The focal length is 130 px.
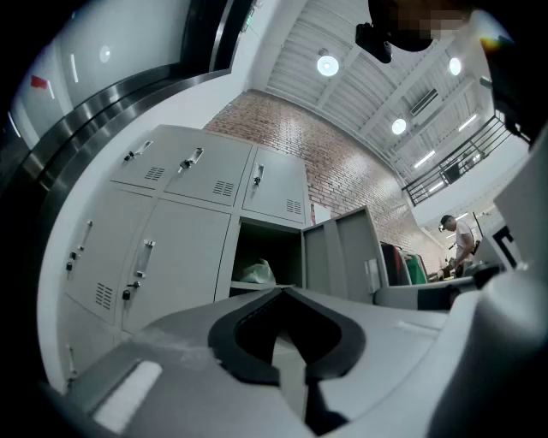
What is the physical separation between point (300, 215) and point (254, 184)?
8.95 inches

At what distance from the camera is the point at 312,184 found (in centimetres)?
130.1

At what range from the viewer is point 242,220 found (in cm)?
44.5

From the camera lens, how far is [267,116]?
5.698 ft

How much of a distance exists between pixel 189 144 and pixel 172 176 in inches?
8.59

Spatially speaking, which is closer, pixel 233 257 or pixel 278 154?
pixel 233 257

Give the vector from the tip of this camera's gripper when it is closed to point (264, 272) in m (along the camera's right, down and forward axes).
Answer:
(-0.050, 0.133, 0.334)

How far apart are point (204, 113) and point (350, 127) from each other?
3934 mm

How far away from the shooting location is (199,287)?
29.5cm

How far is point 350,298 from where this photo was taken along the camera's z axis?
0.286 metres

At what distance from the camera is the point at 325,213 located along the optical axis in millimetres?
1181

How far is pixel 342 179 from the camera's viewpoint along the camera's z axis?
63.42 inches

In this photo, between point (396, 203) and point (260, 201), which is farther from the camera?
point (396, 203)

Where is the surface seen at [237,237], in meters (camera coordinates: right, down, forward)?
(-0.123, 0.054, 0.406)

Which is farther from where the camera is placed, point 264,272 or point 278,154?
point 278,154

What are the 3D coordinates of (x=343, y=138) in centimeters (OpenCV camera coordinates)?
(164.8, -200.7, 261.4)

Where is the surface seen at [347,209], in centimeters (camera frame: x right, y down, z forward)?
(80.8, -13.0, 135.3)

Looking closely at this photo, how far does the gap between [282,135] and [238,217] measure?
163.4 cm

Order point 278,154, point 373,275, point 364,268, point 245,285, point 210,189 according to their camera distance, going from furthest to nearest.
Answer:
point 278,154, point 210,189, point 245,285, point 364,268, point 373,275

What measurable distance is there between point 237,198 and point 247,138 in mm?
1220

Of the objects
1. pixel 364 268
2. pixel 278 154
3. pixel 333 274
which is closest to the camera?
pixel 364 268

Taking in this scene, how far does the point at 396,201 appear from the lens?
227.6 centimetres

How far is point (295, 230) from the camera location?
19.70 inches

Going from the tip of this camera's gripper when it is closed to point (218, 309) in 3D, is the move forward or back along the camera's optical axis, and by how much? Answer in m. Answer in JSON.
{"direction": "back", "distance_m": 0.040}

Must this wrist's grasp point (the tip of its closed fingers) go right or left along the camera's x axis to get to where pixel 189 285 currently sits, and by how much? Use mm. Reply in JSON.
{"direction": "left", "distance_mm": 239}

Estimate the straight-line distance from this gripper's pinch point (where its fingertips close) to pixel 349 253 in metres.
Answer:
0.311

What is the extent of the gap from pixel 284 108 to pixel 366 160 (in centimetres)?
216.4
